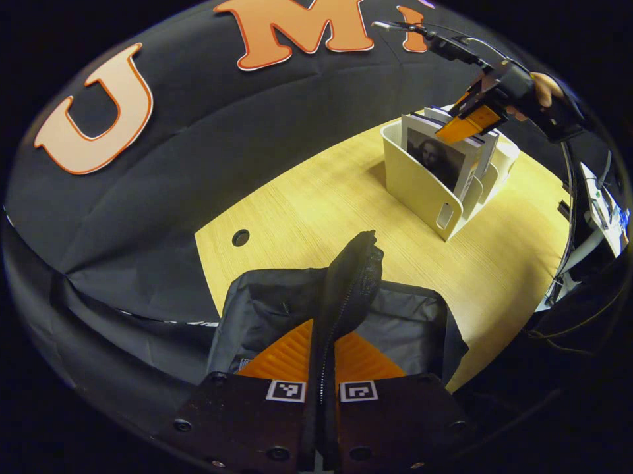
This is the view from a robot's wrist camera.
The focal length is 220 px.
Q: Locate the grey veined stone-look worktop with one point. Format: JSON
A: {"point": null}
Q: Locate the table with one point. Format: JSON
A: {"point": [318, 210]}
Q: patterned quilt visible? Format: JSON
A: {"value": false}
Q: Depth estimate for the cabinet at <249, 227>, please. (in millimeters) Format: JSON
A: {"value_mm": null}
Q: Camera distance of point <285, 162>, in millimeters? Format: JSON
A: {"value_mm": 622}
